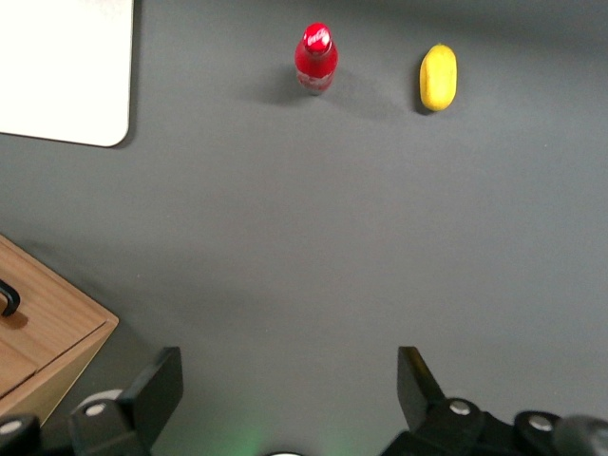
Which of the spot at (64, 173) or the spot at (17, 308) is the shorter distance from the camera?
the spot at (17, 308)
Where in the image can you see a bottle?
(315, 57)
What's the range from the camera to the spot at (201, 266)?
approx. 580 mm
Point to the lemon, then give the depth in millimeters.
(437, 77), 493 mm
